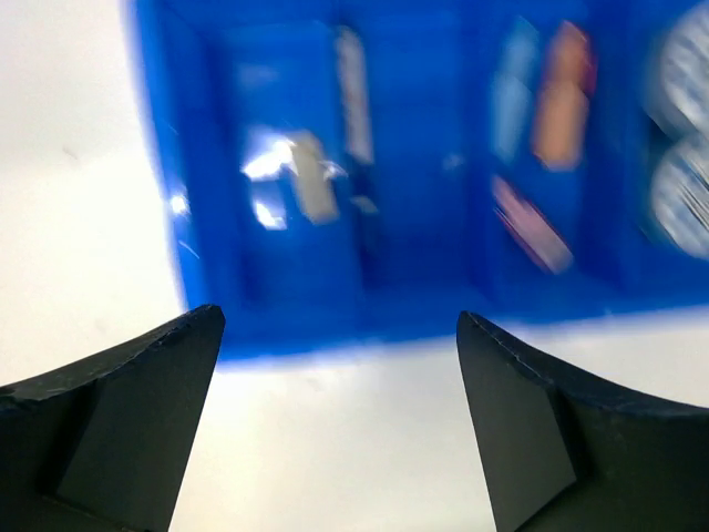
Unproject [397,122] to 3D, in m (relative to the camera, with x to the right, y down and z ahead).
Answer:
(0.028, -0.097, 0.287)

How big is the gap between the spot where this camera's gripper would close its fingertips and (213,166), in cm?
16.1

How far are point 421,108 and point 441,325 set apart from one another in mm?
144

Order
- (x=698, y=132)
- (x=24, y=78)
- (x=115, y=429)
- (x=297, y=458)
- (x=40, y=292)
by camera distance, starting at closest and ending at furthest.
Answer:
(x=115, y=429) → (x=698, y=132) → (x=24, y=78) → (x=40, y=292) → (x=297, y=458)

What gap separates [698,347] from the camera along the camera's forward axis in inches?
13.44

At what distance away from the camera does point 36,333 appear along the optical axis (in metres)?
0.315

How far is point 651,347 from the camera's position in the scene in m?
0.340

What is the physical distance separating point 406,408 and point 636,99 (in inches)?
10.11

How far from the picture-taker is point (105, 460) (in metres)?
0.083

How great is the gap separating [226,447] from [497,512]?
28.7 centimetres

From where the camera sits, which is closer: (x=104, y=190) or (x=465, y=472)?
(x=104, y=190)

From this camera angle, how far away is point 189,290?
229mm

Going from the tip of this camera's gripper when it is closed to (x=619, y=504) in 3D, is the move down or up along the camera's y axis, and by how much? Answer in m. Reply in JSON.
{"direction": "down", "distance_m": 0.017}

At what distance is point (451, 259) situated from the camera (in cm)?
31.1

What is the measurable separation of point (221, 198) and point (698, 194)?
275mm

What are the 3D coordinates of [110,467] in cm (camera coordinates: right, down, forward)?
(-4.8, 3.9, 8.5)

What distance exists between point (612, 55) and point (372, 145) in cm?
15.0

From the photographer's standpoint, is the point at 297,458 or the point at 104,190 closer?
the point at 104,190

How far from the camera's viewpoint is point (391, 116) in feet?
0.939

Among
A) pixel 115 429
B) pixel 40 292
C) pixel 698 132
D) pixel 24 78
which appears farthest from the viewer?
pixel 40 292

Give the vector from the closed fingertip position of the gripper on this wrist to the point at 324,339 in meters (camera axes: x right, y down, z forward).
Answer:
(-0.011, 0.022, 0.091)

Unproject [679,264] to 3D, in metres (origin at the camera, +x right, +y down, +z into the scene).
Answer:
(0.203, -0.004, 0.268)

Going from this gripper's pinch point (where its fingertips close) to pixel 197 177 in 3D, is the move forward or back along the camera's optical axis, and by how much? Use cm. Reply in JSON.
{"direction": "forward", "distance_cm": 8.5}

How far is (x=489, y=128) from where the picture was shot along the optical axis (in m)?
0.277

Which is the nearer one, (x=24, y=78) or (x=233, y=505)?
(x=24, y=78)

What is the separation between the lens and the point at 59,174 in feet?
0.948

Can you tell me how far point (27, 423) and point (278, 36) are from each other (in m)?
0.267
